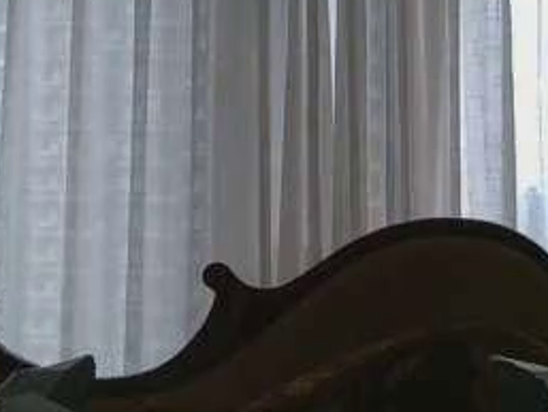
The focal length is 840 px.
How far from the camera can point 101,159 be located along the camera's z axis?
2487mm

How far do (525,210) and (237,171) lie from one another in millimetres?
844

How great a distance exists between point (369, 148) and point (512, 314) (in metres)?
0.86

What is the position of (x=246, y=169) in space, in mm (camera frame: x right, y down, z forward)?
(-81, -108, 2468)

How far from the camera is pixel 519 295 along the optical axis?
69.35 inches

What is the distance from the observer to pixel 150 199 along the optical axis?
2.47 m

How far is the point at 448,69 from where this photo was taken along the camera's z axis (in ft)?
8.14

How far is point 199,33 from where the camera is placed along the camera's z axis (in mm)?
2495

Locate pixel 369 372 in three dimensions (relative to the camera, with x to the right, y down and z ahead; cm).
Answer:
(17.9, 31.0, 157.4)

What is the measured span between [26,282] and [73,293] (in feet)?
0.48

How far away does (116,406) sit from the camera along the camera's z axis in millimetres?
1754

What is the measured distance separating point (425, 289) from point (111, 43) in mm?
1284

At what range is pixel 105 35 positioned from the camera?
2511 millimetres

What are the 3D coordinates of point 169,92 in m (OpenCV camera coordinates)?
(-0.312, -0.340, 2.490)

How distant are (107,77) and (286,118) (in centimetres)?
55.5

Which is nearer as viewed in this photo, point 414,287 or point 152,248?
point 414,287

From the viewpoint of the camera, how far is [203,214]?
2.46 metres

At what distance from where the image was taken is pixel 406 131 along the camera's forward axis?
8.126ft

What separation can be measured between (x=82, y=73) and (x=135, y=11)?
24.8 cm

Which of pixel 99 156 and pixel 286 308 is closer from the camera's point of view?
pixel 286 308

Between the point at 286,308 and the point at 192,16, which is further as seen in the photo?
the point at 192,16
